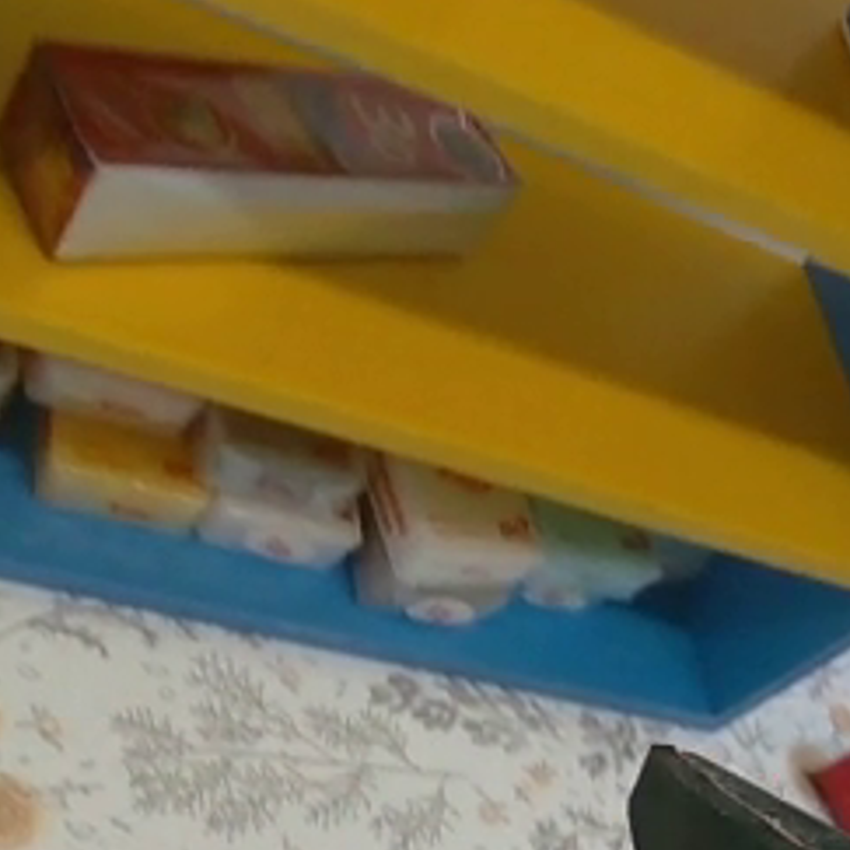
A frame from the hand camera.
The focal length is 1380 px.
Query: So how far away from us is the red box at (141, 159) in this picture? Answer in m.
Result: 0.426m
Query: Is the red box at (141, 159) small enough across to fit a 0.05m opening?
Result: no
